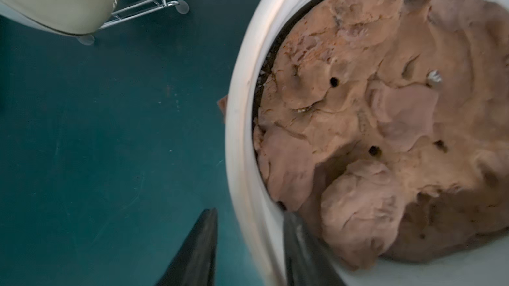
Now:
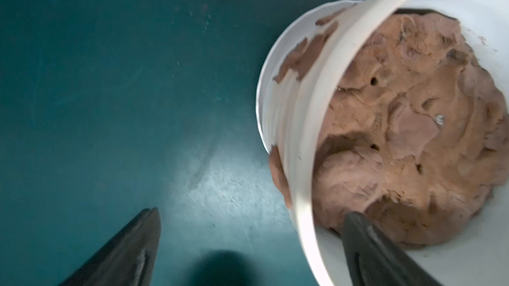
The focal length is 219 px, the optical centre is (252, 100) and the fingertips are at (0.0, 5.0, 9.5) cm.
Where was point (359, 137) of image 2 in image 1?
[351, 148]
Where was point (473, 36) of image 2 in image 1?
out of view
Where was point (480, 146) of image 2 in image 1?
[506, 78]
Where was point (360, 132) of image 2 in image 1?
[348, 143]
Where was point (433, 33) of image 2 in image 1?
out of view
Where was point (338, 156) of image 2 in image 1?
[332, 188]
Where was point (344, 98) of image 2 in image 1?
[311, 119]
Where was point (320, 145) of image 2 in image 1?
[310, 180]
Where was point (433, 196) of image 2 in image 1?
[483, 164]
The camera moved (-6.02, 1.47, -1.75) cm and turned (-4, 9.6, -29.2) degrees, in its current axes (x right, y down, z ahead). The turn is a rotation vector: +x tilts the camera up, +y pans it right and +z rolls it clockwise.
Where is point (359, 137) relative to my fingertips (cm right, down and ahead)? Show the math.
Match in image 1: (351, 148)
Lens distortion: small
With the camera's turn undone = (351, 148) rotated by (4, -9.6, 29.2) degrees = (280, 161)
Shift in x = 280 − 359 = -79 px
Pixels from centre = 280 − 252 = 28 px
Depth = (focal length × move right − pixels from centre × move ahead) ÷ shift = (219 × (-6.02) − 28 × (-1.75)) ÷ (-79) = (-1318.38 − (-49)) ÷ (-79) = -1269.38 ÷ (-79) = 16.1 cm
Right of the camera ≈ 7.9 cm
Down from the camera ≈ 2.5 cm
From the fingertips = (right, down, depth) − fingertips = (7.9, 2.5, 16.1) − (0.0, 5.0, 9.5) = (7.9, -2.5, 6.6) cm
Between the fingers? no
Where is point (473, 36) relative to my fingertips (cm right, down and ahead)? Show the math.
Match in image 1: out of view, so can't triangulate
Depth by eye ≈ 15.5 cm
Right of the camera ≈ 15.7 cm
Down from the camera ≈ -4.3 cm
From the fingertips = (right, down, depth) − fingertips = (15.7, -4.3, 15.5) − (0.0, 5.0, 9.5) = (15.7, -9.3, 6.0) cm
Between the fingers? no
